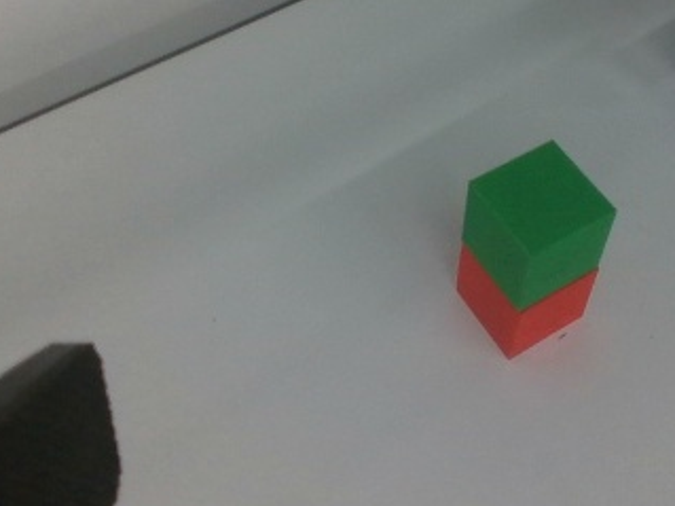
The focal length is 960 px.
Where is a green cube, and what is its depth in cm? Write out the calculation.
Position in the image: (540, 214)
Endpoints: (483, 263), (590, 180)
Size in pixels = sqrt((590 - 483)**2 + (263 - 180)**2) = 135 px
Actual size ~ 6.6 cm
Depth = focal length * actual size / size in pixels = 960 * 6.6 / 135 = 46.9 cm
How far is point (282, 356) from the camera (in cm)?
49.4
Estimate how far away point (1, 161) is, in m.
0.56
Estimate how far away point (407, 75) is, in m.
0.63
